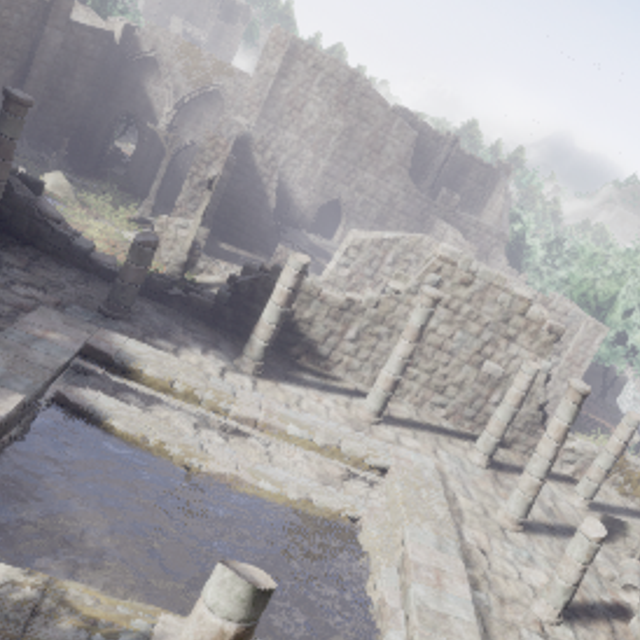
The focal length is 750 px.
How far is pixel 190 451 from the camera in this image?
15543 millimetres

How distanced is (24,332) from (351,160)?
38993 mm

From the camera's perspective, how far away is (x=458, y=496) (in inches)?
707

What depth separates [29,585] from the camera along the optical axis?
9.43 metres

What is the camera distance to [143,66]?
50.5 meters

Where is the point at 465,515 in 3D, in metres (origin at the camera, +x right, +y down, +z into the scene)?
(3.49, 4.64, 17.06)

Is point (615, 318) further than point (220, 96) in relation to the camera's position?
No

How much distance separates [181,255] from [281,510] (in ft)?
62.7

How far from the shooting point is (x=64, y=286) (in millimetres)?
20573

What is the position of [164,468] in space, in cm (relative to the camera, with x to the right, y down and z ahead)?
(-273, 280, 1446)

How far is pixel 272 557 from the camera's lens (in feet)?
42.6

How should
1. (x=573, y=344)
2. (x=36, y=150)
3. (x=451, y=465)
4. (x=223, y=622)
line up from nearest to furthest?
1. (x=223, y=622)
2. (x=451, y=465)
3. (x=573, y=344)
4. (x=36, y=150)

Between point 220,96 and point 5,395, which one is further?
point 220,96

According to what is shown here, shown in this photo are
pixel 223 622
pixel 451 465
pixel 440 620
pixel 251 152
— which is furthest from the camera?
pixel 251 152

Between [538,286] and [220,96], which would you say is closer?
[220,96]

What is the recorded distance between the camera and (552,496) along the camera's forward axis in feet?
69.1

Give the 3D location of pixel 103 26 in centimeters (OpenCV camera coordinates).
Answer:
(-1218, -1723, 5007)

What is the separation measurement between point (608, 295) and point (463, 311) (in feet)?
85.8

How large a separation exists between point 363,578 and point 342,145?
139 ft

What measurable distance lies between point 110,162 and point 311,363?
4263 centimetres

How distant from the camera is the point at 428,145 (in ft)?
202

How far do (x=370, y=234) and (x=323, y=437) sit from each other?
1812cm

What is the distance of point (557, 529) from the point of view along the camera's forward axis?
1877 centimetres
